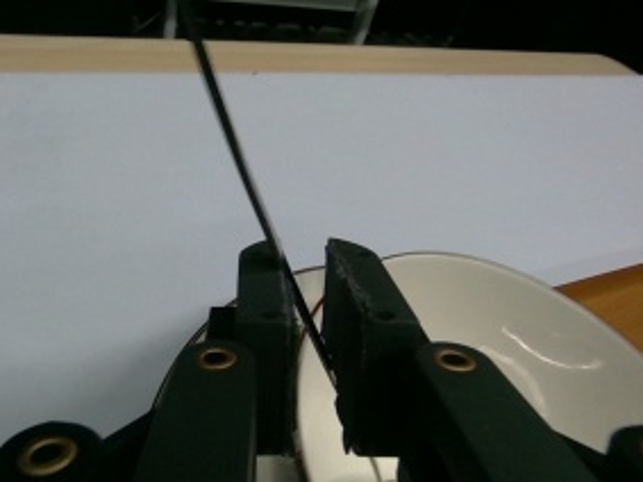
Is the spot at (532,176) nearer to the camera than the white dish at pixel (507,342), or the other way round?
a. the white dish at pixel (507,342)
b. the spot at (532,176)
a
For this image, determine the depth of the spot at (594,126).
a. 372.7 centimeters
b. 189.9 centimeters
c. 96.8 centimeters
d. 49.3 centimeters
d
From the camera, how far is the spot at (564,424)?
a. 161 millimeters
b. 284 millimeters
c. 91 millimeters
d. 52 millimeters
a
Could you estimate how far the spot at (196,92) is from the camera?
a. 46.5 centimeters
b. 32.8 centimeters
b
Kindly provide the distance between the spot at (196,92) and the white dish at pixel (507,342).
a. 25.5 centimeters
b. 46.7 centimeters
a
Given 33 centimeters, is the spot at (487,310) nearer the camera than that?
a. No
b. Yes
b
